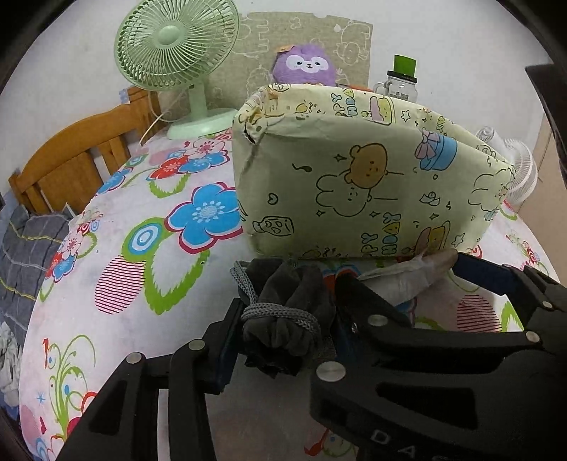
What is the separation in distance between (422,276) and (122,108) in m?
0.683

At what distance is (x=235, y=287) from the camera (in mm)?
139

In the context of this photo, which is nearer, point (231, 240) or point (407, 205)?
point (407, 205)

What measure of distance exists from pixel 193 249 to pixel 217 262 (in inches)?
1.04

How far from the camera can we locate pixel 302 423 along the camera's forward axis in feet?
0.274

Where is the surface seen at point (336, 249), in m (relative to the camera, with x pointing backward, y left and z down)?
(-0.137, -0.032, 0.001)

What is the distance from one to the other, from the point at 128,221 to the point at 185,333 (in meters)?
0.152

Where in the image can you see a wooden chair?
(78,156)

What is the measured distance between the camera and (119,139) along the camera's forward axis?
0.426 metres

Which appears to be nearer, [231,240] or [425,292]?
[425,292]

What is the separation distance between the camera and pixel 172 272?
5.76 inches

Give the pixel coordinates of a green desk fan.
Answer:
(177, 57)

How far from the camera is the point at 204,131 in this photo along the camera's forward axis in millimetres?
347

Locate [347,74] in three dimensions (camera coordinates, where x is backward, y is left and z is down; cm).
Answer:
(-41.6, -16.0, -44.7)

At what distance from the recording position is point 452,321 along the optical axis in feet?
0.374

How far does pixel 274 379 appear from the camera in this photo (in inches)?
3.95

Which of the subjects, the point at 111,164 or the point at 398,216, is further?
the point at 111,164

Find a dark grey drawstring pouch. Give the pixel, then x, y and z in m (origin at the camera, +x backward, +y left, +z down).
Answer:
[287, 319], at (-0.086, -0.001, 0.029)

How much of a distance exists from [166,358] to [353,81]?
2.100 ft

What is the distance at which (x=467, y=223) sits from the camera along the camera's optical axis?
0.393 feet

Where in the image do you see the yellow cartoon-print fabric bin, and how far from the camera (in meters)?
[354, 184], 0.099 meters
